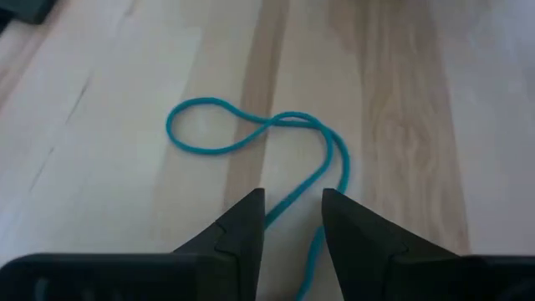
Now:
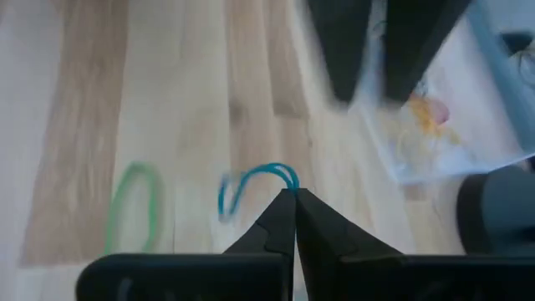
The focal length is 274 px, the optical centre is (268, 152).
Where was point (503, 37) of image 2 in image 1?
out of view
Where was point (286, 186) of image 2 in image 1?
on the gripper
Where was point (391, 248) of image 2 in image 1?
on the gripper
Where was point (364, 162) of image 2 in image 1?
out of view
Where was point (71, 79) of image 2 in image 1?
[383, 164]
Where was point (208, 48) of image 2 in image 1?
out of view
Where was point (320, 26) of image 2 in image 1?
moved
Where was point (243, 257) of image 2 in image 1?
on the gripper
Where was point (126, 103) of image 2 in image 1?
[476, 216]
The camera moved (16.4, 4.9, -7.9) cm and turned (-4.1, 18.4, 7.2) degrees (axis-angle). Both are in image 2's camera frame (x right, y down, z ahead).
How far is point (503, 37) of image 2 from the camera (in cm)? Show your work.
Match in image 1: out of view, so can't triangulate
Estimated depth ≈ 40.2 cm
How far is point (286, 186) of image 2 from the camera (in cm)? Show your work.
Match in image 1: it moves with the camera, so can't triangulate
Estimated depth ≈ 23.8 cm
